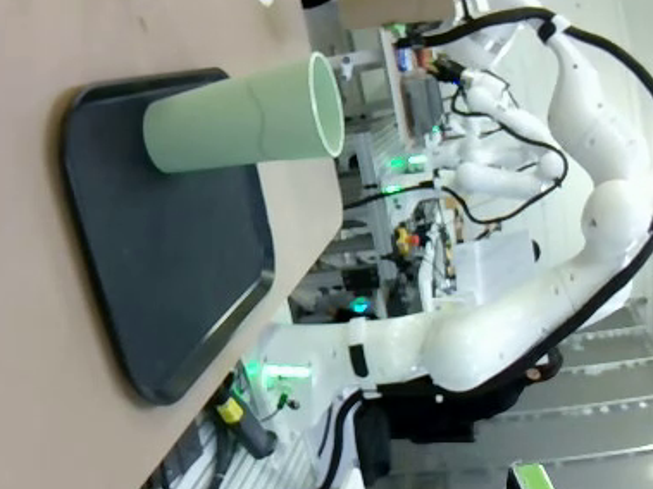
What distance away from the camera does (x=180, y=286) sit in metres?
0.555

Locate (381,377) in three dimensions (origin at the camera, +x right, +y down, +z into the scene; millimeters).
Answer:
(91, 218, 1012)

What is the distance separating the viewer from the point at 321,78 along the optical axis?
0.533 m

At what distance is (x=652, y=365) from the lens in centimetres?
432.8

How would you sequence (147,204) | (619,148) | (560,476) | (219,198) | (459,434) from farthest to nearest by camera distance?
(560,476) → (459,434) → (619,148) → (219,198) → (147,204)

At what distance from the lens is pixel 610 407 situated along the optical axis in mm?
4060

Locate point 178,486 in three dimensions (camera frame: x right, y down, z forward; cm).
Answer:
(-19.0, 31.2, 75.3)

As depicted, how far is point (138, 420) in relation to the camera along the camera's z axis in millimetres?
466

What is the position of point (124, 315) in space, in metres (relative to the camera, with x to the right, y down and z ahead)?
(-0.156, 0.055, 0.467)

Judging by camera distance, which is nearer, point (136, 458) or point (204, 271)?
point (136, 458)

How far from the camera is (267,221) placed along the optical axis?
0.795 m

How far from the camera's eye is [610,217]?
3.122 feet

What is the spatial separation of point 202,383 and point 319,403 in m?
0.509

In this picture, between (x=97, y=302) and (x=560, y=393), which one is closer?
(x=97, y=302)

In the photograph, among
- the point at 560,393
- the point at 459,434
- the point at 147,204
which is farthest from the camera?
the point at 560,393

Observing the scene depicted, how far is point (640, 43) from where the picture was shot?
4143 mm

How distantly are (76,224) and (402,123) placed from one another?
6.330 feet

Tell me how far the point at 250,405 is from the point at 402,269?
160.7 cm

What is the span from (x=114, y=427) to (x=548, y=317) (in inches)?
27.74

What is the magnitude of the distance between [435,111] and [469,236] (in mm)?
637

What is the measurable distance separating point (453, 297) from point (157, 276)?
218.2 cm

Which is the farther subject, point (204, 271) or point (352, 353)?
point (352, 353)

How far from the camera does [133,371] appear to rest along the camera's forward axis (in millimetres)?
449
